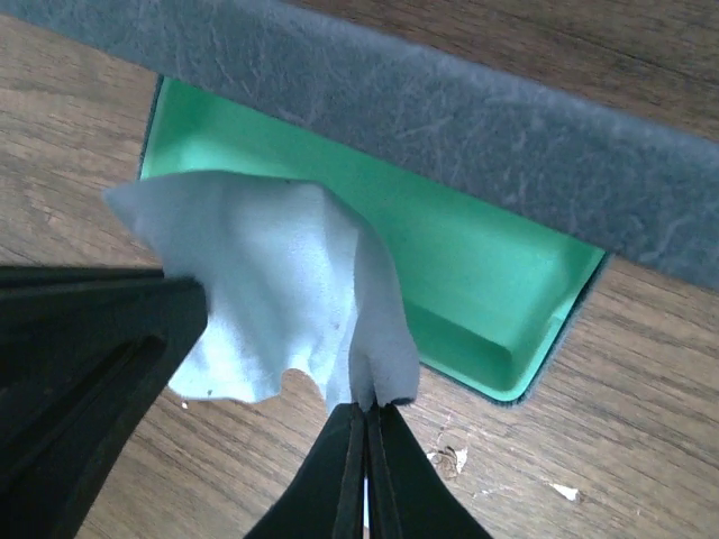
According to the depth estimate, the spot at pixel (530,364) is 13.2 cm from the camera.
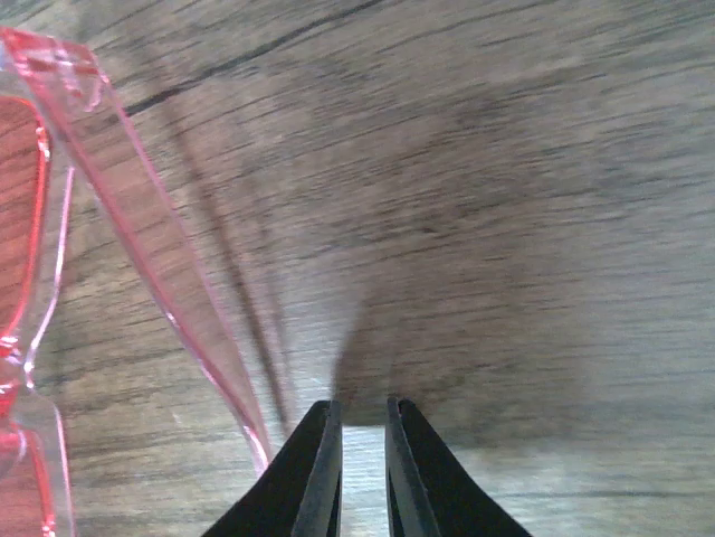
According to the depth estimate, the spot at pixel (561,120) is 7.3 cm from the camera.
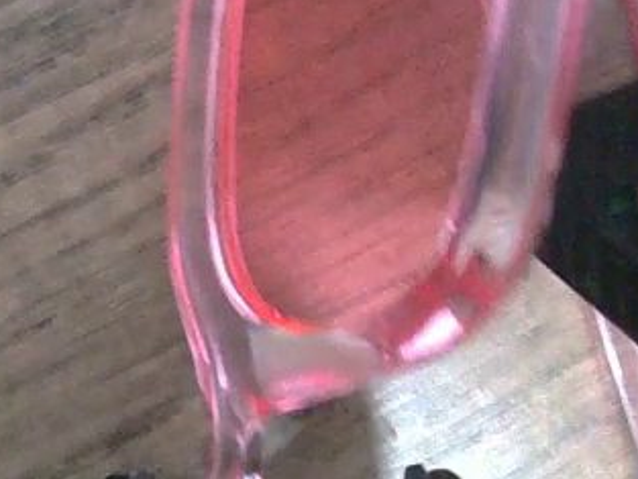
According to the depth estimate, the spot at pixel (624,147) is 7.7 cm from the camera.
